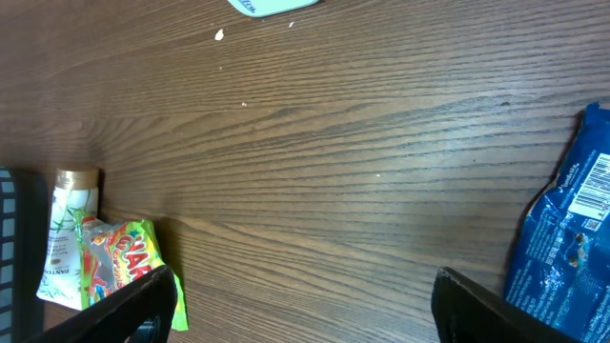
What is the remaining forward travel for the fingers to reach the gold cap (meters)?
0.293 m ahead.
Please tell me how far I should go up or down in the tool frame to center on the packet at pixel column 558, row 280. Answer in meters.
You'd move 0.060 m down.
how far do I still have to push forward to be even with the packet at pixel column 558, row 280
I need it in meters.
About 0.063 m along the axis.
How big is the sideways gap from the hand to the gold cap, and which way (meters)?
Approximately 0.301 m left.
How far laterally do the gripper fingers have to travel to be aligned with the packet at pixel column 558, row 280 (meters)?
For the packet at pixel column 558, row 280: 0.147 m right.
